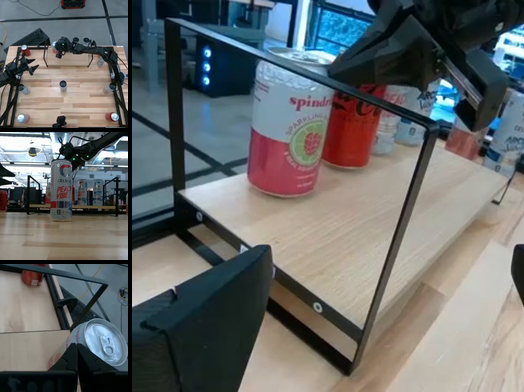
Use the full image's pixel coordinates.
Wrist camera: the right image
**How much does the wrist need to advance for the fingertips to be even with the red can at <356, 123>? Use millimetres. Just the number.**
292

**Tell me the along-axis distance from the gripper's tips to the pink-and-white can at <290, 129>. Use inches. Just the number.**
7.7

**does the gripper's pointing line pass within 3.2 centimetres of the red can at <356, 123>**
yes

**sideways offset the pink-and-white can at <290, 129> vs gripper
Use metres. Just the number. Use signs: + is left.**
0.068

